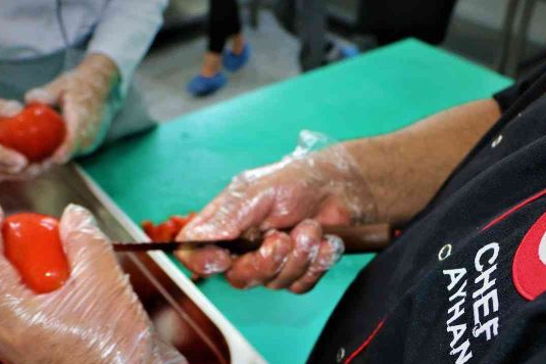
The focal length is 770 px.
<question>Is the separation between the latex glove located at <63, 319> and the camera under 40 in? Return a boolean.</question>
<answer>true</answer>
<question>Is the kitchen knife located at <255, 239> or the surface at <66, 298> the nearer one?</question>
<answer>the surface at <66, 298></answer>
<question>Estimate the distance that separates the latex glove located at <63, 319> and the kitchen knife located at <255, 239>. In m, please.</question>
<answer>0.204 m</answer>
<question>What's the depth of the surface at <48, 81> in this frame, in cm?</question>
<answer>86.2 cm</answer>
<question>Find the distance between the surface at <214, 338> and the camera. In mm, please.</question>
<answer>733 mm</answer>
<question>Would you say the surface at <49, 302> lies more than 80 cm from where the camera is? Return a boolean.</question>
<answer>false</answer>
